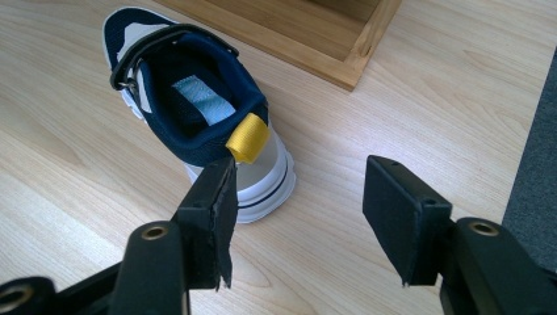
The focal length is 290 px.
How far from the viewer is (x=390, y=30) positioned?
29.6 cm

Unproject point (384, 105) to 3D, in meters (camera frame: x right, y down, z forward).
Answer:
(0.100, -0.050, 0.267)

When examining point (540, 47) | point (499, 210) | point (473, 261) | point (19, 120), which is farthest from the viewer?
point (540, 47)

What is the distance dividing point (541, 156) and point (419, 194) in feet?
3.910

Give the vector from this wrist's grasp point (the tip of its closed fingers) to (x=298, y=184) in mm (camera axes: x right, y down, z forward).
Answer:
(9, 14, 132)

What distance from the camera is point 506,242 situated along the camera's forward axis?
0.063 metres

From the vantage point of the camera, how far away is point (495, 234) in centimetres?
6.6

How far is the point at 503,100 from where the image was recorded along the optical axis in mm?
269

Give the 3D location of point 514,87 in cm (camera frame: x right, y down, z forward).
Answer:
(22.9, -6.9, 27.3)

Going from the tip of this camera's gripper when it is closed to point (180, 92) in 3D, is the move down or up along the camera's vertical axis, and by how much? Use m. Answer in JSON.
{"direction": "up", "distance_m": 0.056}

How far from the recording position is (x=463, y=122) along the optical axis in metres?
0.261

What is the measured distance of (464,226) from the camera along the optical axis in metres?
0.068

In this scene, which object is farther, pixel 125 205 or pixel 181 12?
pixel 181 12

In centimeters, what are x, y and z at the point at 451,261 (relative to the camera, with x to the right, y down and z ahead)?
(4.3, 2.6, 7.0)

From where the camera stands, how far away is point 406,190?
7.9 cm

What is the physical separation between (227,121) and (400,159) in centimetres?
16.9

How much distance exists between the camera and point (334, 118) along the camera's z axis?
0.264 m

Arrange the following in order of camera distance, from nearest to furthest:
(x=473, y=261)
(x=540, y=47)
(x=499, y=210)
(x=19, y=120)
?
(x=473, y=261) → (x=499, y=210) → (x=19, y=120) → (x=540, y=47)

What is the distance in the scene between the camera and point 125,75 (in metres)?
0.172

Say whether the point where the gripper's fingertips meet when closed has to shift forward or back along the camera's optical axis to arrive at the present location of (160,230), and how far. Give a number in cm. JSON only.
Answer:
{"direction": "back", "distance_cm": 4.5}

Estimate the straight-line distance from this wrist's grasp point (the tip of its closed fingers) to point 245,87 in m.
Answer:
0.097

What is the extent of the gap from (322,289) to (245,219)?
0.261ft

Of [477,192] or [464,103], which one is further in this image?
[464,103]

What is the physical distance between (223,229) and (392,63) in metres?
0.266

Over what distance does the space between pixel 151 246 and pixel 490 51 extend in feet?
1.168

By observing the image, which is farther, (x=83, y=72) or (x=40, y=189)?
(x=83, y=72)

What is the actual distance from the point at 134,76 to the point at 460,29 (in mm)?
317
